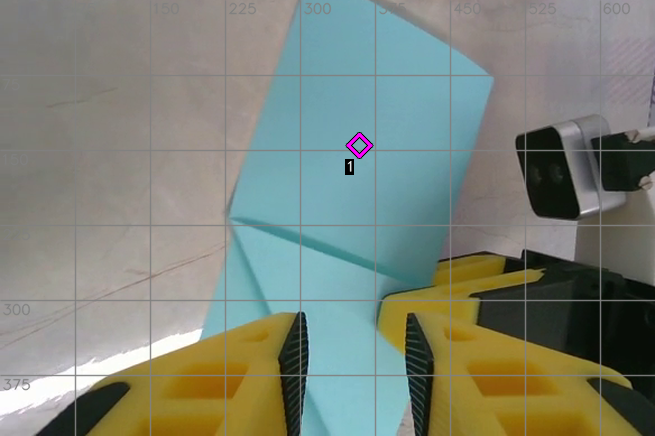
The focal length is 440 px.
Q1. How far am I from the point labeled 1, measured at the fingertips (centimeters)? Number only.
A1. 10.0

